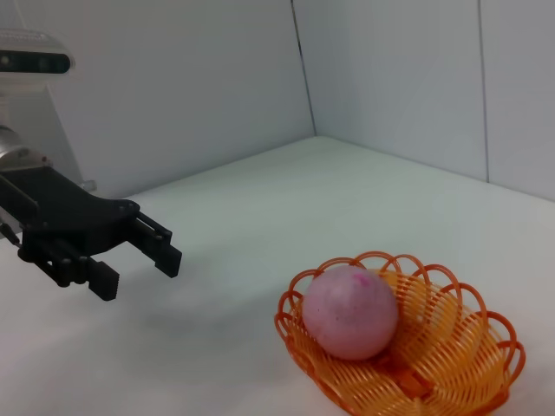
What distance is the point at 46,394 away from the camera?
1.335 feet

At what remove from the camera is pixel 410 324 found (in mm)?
370

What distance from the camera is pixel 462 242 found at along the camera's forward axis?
49.1 centimetres

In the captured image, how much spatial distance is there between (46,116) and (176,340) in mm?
857

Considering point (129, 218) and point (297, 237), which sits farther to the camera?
point (297, 237)

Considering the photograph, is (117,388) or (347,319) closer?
(347,319)

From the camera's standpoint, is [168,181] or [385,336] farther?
[168,181]

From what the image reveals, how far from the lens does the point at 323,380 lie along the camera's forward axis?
31.2 cm

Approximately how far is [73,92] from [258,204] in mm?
321

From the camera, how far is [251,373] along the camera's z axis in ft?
1.249

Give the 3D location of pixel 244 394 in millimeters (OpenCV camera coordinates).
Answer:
(-26, 127, 362)

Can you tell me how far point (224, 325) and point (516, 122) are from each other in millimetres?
349

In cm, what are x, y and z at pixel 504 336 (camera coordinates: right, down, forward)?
(15.2, 8.7, 36.4)

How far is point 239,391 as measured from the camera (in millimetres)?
367

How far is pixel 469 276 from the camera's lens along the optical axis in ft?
1.437

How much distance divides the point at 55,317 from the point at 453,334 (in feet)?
1.229

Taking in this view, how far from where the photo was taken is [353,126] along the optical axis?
0.814 metres
